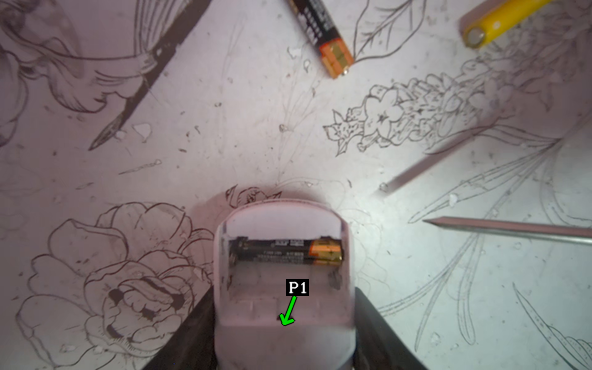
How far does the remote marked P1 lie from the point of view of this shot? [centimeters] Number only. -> 7.9
